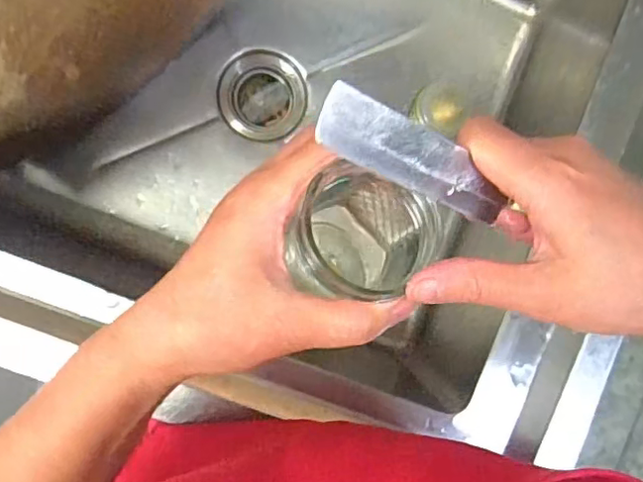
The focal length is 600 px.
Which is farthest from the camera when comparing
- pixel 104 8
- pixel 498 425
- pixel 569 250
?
pixel 104 8

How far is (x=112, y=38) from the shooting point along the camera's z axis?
0.622 m

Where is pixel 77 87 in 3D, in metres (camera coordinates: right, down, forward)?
(-0.253, -0.159, 0.652)

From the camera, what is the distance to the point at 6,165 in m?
0.735

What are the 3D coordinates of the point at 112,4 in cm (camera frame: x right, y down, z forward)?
(-18.6, -21.2, 56.3)

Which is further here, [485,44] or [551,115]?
[485,44]

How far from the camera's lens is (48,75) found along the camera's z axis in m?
0.586

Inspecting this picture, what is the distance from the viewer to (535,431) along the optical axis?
1.632ft

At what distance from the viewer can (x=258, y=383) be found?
49.5cm

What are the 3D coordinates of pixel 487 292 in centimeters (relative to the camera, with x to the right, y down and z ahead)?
(7.0, 2.2, 24.4)

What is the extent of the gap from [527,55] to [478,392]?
473 millimetres

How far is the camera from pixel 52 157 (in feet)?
2.464

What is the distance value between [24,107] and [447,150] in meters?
0.498

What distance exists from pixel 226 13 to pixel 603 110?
1.562 feet

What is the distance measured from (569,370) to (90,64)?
55.0cm

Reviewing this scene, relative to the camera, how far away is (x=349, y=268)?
33.6cm

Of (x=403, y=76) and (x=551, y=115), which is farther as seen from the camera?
(x=403, y=76)

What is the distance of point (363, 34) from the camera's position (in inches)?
30.67

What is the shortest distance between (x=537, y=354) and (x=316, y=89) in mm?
451

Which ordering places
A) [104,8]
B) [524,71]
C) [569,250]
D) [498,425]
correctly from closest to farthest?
1. [569,250]
2. [498,425]
3. [104,8]
4. [524,71]

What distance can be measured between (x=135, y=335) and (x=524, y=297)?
16.4 cm

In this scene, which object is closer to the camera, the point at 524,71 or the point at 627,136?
the point at 627,136

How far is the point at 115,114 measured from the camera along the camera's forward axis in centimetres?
75.9
